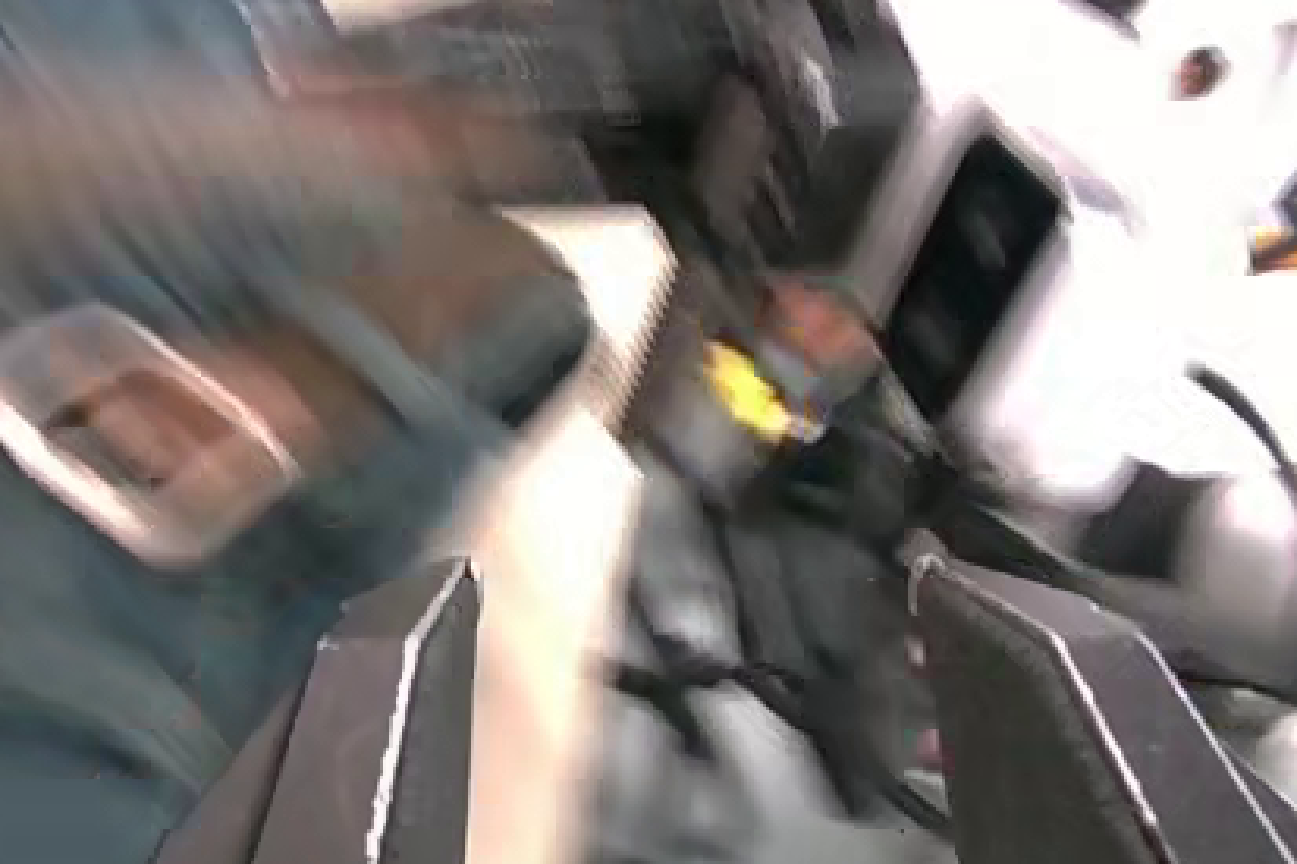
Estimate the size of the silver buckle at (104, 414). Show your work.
Physical size ≈ 5.5 cm
Endpoints: (5, 337), (247, 526)
Size in pixels = √((247 - 5)² + (526 - 337)²) = 307 px
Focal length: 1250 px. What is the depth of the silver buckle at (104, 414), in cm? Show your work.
Depth = focal length · physical size / size in pixels = 1250 · 5.5 / 307 = 22.4 cm
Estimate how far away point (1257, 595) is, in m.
0.325
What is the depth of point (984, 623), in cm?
8.7
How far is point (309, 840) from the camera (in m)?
0.066
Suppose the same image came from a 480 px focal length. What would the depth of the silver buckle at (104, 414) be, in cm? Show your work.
Depth = focal length · physical size / size in pixels = 480 · 5.5 / 307 = 8.6 cm
